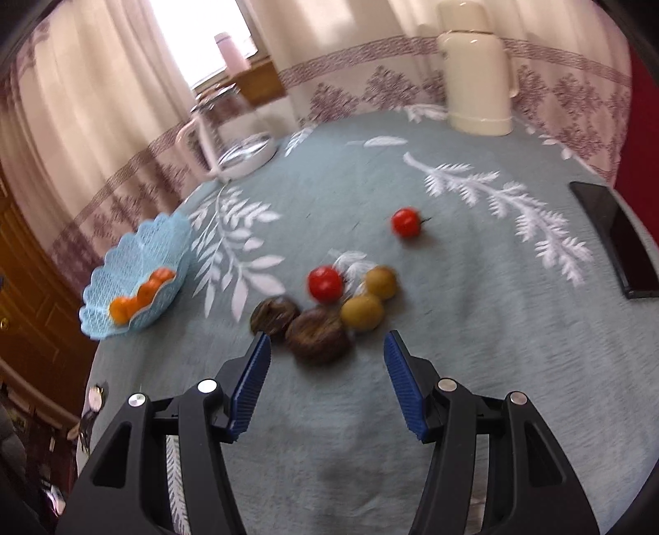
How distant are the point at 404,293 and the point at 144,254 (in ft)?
1.272

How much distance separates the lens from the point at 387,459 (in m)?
0.109

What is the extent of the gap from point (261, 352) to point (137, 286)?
33.6 cm

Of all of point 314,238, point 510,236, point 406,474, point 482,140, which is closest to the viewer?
point 406,474

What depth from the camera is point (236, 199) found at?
1.300ft

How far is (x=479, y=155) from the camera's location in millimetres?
272

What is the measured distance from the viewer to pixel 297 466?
11.9 cm

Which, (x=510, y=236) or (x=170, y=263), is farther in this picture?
(x=170, y=263)

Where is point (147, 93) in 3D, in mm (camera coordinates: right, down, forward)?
(-526, -521, 457)

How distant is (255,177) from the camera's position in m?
0.435

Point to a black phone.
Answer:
(618, 238)

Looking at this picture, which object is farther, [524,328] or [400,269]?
[400,269]

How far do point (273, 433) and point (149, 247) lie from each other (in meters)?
0.351

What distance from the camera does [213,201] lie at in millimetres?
428

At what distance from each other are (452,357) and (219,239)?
0.312 m

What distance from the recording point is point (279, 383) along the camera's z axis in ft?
0.537

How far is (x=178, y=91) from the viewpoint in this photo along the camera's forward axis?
50.2 centimetres

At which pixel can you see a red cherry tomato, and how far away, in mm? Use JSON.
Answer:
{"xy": [325, 283], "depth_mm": 190}

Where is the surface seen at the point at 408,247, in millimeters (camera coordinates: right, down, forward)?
(71, -21, 213)
